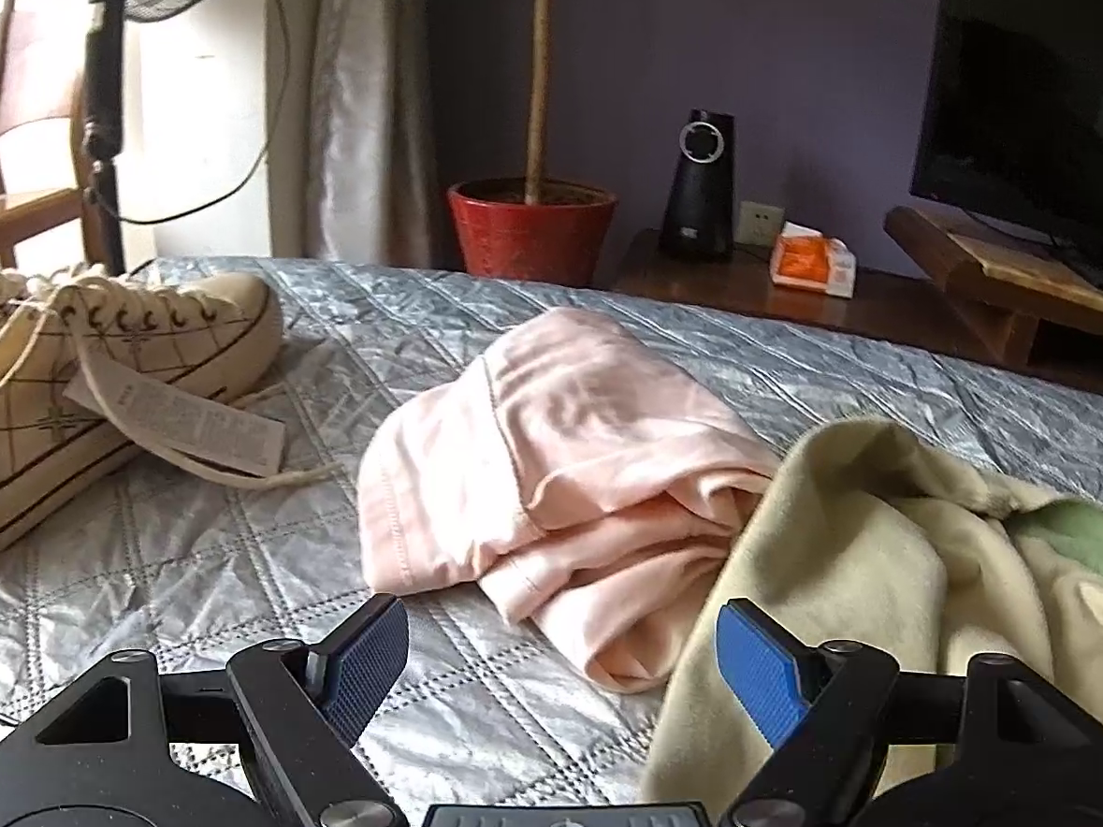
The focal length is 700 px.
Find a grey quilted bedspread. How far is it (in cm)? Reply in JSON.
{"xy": [160, 559], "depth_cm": 22.7}
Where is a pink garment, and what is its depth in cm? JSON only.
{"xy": [576, 475], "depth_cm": 22.5}
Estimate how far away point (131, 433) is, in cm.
24.6
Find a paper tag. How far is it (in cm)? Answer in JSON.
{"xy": [228, 437], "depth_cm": 28.2}
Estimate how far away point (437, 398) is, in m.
0.275
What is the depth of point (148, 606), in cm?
20.7
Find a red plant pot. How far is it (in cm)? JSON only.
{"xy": [556, 239], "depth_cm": 90.1}
